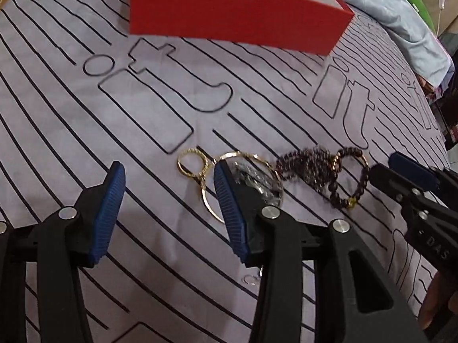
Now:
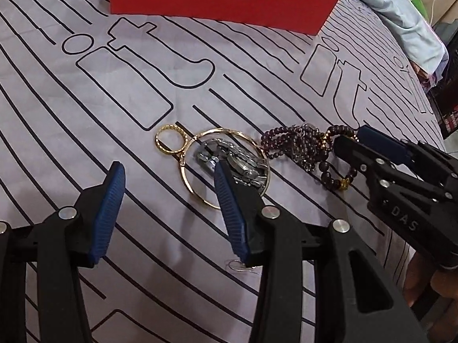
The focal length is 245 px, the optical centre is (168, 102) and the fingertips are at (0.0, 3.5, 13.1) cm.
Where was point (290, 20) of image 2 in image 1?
[303, 41]
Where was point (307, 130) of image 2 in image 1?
[319, 153]
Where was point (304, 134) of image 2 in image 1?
[316, 157]
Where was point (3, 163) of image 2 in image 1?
[26, 182]
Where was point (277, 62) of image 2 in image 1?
[291, 85]
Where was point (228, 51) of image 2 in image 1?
[245, 75]
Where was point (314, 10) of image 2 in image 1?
[326, 32]
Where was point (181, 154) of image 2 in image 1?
[201, 177]
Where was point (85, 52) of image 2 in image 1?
[107, 74]
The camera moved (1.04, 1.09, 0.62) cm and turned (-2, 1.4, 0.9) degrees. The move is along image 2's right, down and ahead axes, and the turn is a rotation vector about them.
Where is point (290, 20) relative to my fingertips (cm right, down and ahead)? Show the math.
Match in image 1: (303, 41)
Lens distortion: too large to triangulate
Depth ~ 22.2 cm
Right of the camera ~ 12.6 cm
Down from the camera ~ -8.5 cm
From the fingertips = (right, down, depth) - fingertips = (12.6, -8.5, 22.2) - (0.0, 3.5, 13.1) = (12.6, -12.0, 9.1) cm
Between the fingers? no
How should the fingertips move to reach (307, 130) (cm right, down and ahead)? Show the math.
Match in image 1: (319, 153)
Lens distortion: too large to triangulate
Depth ~ 15.4 cm
Right of the camera ~ 10.0 cm
Down from the camera ~ 2.1 cm
From the fingertips = (right, down, depth) - fingertips = (10.0, 2.1, 15.4) - (0.0, 3.5, 13.1) = (10.0, -1.4, 2.3) cm
Between the fingers? no
